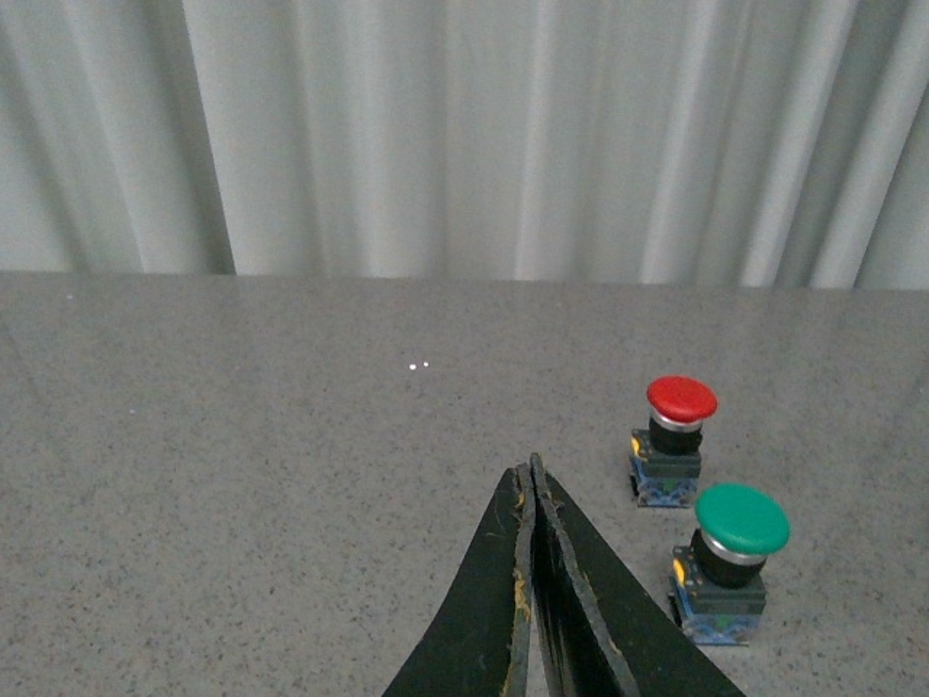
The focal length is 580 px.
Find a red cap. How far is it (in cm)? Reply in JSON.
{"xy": [678, 398], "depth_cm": 32.7}
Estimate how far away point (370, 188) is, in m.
0.611
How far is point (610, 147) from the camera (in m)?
0.590
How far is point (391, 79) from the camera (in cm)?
55.5
